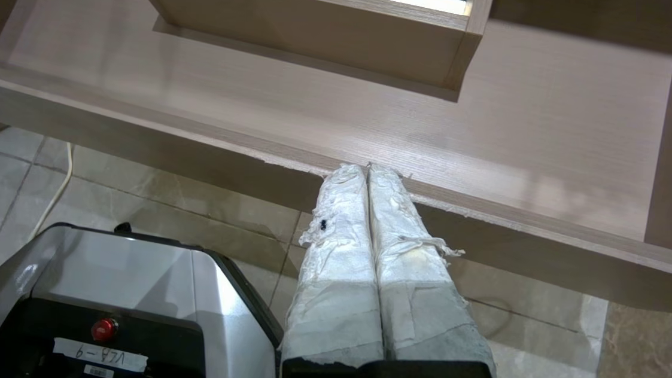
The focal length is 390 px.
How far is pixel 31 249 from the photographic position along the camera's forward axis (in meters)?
0.496

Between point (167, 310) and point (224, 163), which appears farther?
point (167, 310)

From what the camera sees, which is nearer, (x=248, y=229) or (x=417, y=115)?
(x=417, y=115)

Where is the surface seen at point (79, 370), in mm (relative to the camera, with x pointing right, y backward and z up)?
(-322, -464, -228)

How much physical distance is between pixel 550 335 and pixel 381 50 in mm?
549

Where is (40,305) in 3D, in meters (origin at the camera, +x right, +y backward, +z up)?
(-0.380, -0.477, -0.150)

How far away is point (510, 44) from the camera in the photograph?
0.500 m

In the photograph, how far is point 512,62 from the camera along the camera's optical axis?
0.494 meters

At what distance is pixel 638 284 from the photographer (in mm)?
284

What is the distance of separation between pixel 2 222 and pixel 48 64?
419 mm

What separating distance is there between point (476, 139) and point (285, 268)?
0.406 metres

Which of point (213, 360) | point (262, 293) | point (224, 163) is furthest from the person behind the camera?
point (262, 293)

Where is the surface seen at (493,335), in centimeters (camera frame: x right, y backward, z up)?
(27.0, -64.8, -25.3)

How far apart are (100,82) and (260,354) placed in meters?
0.430

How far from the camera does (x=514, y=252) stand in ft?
0.981

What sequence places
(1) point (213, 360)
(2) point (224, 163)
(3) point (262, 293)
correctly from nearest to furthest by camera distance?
(2) point (224, 163) → (1) point (213, 360) → (3) point (262, 293)

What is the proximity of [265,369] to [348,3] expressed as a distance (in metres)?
0.416

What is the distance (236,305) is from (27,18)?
1.732ft

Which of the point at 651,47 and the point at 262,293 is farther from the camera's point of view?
the point at 262,293

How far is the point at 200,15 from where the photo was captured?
1.631ft

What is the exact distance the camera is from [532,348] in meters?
0.638

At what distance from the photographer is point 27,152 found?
793 millimetres

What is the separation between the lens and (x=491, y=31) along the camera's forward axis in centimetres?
50.6
